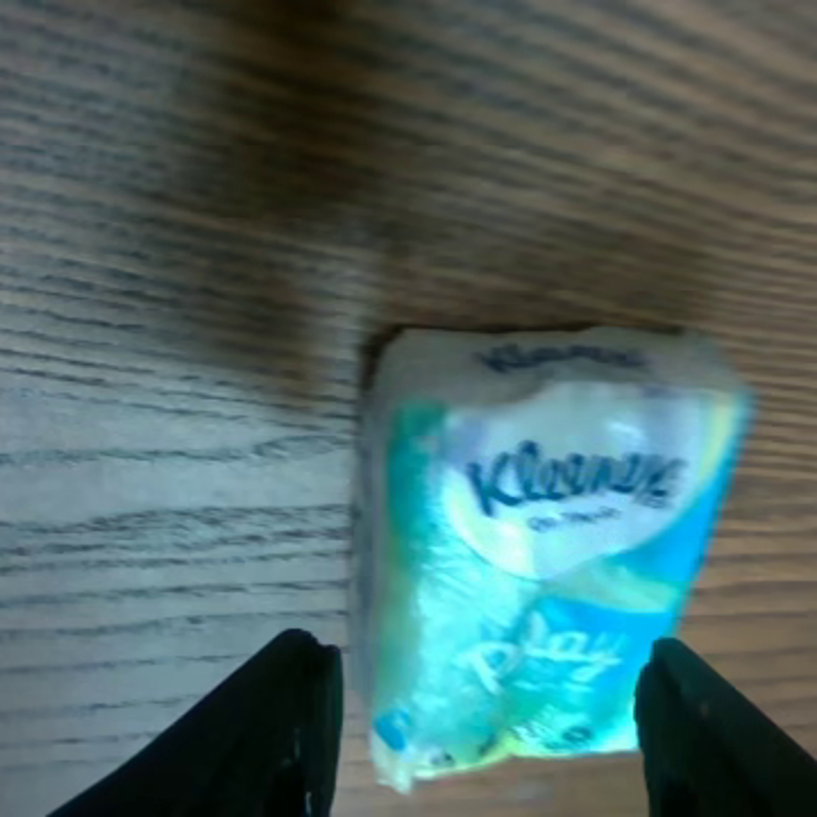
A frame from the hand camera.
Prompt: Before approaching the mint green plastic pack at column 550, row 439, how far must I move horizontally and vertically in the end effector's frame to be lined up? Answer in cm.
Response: 0.9 right / 2.7 up

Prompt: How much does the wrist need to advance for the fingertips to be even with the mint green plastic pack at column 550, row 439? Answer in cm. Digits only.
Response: 1.3

